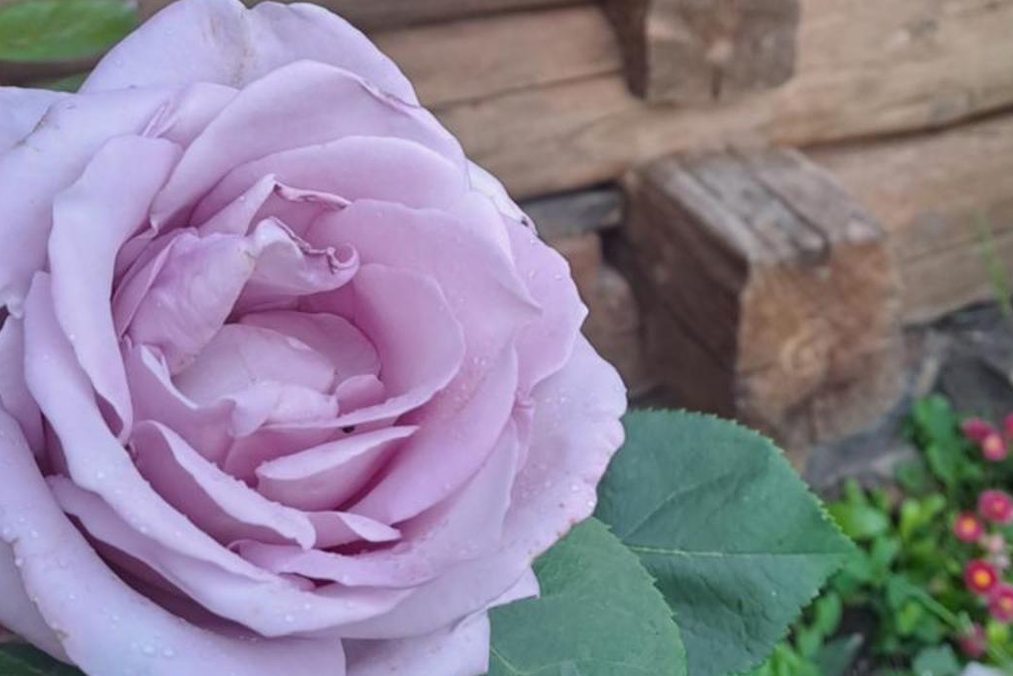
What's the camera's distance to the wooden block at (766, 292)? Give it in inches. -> The wooden block at (766, 292) sits about 60.2 in away.
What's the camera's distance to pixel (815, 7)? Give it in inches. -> Pixel (815, 7) sits about 68.8 in away.
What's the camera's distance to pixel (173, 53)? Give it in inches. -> Pixel (173, 53) sits about 32.9 in away.
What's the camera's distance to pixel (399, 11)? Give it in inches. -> Pixel (399, 11) sits about 60.5 in away.
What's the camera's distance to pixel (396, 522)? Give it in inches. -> Pixel (396, 522) sits about 31.1 in away.
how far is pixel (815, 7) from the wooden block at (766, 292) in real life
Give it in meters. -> Straight line: 0.335 m.
